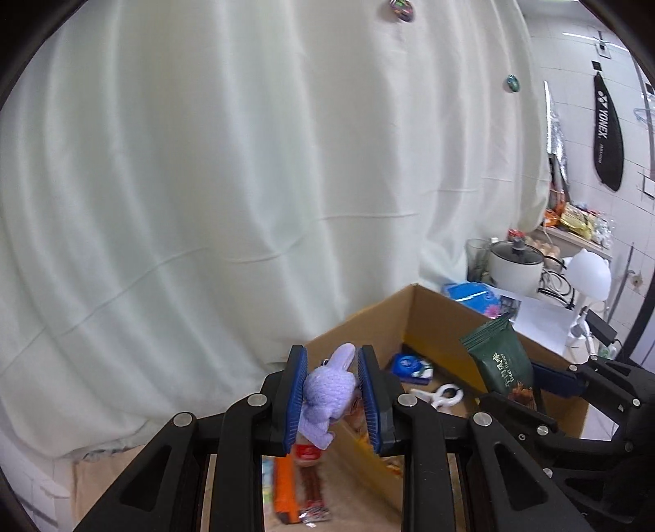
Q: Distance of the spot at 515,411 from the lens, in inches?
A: 3.8 in.
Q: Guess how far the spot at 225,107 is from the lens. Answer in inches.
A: 7.3 in.
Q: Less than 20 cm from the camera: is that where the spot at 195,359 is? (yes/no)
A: No.
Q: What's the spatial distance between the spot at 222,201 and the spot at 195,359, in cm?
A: 24.9 cm.
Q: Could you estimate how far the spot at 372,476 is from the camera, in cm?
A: 23.1 cm.
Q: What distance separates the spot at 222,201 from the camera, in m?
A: 0.230 m.
